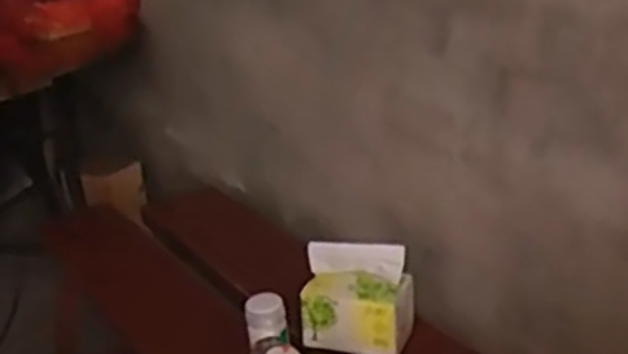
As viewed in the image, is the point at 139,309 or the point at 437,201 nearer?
the point at 437,201

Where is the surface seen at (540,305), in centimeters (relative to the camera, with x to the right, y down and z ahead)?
(31.2, 17.7, 115.4)

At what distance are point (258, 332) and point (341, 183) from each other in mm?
680

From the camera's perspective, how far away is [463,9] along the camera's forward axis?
1114 millimetres

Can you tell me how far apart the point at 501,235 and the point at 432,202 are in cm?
14.4

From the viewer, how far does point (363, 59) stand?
4.468 ft

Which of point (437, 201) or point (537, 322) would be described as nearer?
point (537, 322)

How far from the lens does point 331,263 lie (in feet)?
3.557

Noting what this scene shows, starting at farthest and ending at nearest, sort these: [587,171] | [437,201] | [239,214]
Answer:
[239,214]
[437,201]
[587,171]

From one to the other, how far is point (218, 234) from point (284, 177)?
0.650 ft

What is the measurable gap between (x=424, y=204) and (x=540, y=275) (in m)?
0.239

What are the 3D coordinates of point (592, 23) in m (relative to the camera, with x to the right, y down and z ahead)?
(0.315, -0.173, 0.955)

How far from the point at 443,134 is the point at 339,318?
12.97 inches

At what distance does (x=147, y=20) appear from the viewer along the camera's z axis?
222.5 centimetres

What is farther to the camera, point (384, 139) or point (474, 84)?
point (384, 139)

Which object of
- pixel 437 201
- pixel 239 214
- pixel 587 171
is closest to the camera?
pixel 587 171

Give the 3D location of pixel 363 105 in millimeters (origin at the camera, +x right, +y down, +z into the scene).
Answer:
(83, -119, 1393)

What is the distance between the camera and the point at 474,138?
1.168 metres

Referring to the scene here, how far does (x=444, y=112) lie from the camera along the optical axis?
1.220 meters

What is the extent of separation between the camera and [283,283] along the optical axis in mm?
1671

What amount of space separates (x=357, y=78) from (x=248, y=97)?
0.349 metres

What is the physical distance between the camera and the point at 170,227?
1.484 metres

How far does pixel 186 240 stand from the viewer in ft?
4.910
